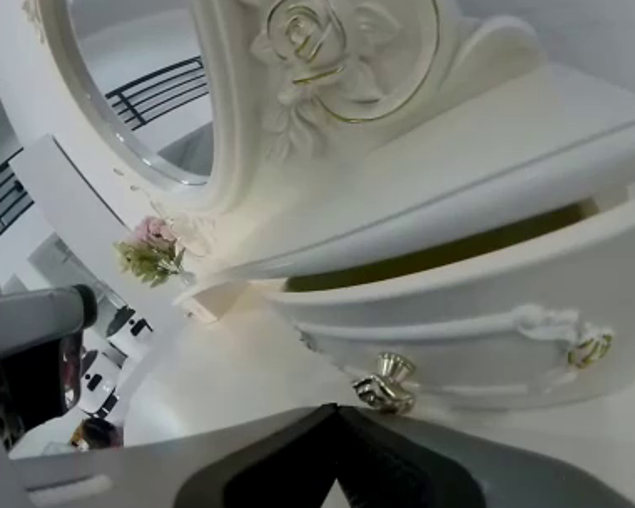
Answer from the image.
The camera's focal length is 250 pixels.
Q: For this image, is the camera closer to the spot at pixel (218, 228) or not, when compared with the spot at pixel (326, 253)? (yes/no)
A: No.
Q: Give me the range from the camera to the spot at pixel (371, 57).
A: 0.145 m, roughly.
Q: Give the depth of the spot at pixel (241, 209) relative to the camera.
A: The spot at pixel (241, 209) sits about 0.364 m away.
Q: the depth at the spot at pixel (139, 330)?
A: Its depth is about 1.958 m.
